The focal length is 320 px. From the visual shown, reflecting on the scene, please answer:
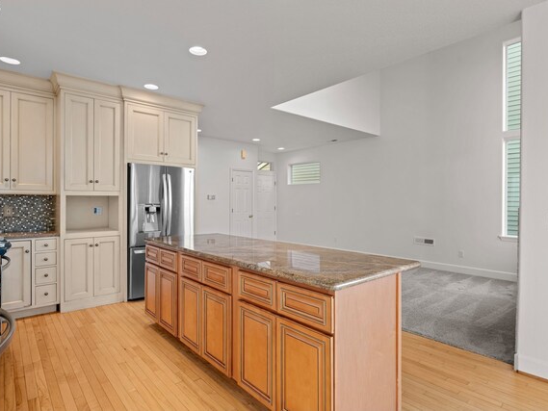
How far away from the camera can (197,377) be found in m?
2.19

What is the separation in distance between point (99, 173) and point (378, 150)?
204 inches

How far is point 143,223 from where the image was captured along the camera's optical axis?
12.7 ft

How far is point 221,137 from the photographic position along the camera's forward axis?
6553 millimetres

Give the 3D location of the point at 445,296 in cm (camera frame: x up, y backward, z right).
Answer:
(-117, -411, 219)

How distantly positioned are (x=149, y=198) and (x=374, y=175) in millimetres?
4588

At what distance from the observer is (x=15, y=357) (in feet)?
7.93

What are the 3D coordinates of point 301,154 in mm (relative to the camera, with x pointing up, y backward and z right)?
(1290, -8004, 701)

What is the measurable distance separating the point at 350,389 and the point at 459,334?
2.03 m

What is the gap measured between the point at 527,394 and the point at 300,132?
4913mm

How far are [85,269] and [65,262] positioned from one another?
0.22 m

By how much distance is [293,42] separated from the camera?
2728 millimetres

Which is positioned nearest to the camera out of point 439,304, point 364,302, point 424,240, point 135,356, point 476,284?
point 364,302

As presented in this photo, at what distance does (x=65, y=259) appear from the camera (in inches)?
134

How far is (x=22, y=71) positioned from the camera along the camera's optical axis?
320 centimetres

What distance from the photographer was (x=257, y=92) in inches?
155

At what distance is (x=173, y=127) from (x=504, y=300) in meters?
4.74

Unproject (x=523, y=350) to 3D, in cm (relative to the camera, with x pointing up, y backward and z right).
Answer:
(-104, -232, 179)

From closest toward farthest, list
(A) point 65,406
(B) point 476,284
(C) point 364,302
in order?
(C) point 364,302 → (A) point 65,406 → (B) point 476,284

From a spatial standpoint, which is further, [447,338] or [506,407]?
[447,338]

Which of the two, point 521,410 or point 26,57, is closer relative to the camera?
point 521,410

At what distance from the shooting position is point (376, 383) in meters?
1.65
